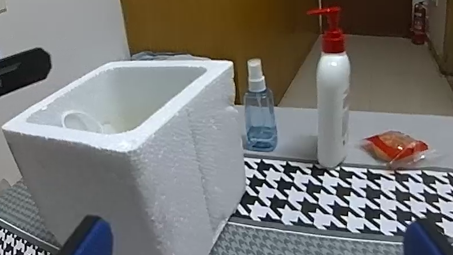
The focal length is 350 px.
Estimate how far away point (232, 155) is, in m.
0.368
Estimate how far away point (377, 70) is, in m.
2.830
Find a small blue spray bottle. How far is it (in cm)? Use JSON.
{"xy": [258, 99], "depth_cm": 47.3}
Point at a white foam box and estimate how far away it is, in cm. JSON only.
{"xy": [137, 145], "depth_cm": 21.6}
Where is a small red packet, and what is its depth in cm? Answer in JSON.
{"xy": [394, 148], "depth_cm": 43.4}
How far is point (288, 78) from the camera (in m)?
2.605
